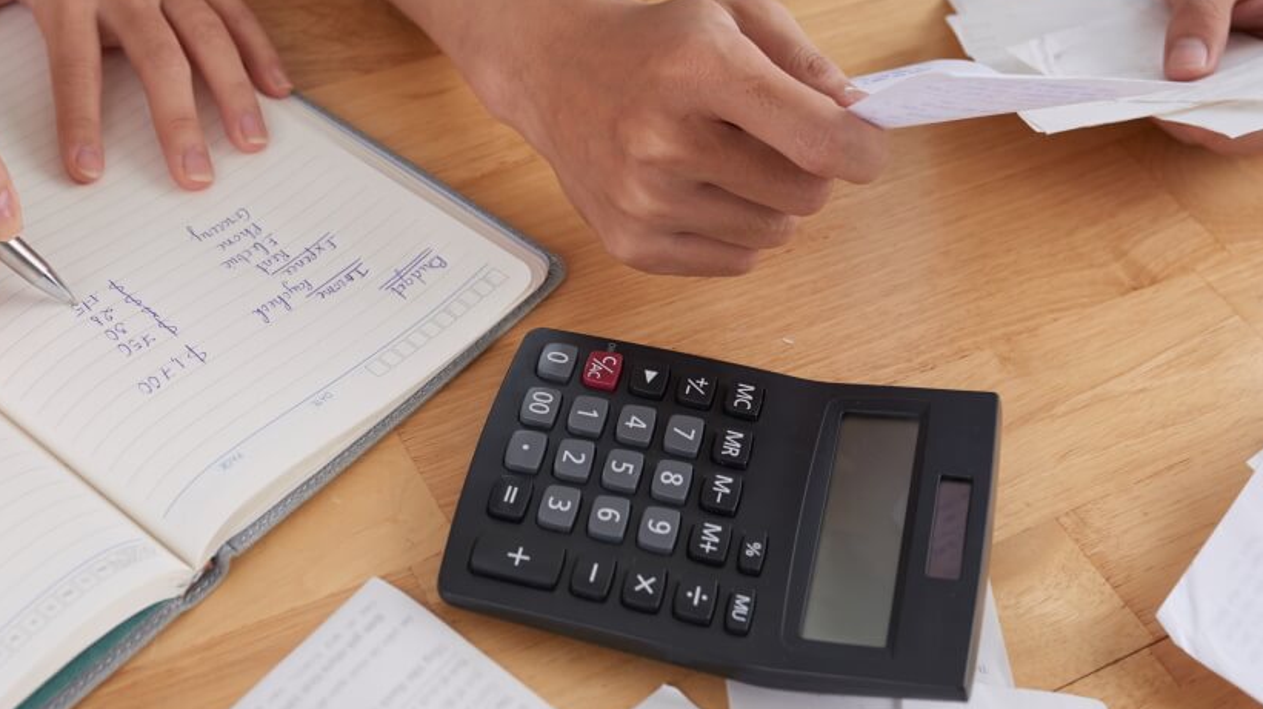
- How long is it, the black calculator at column 731, row 517?
- 13.7 cm.
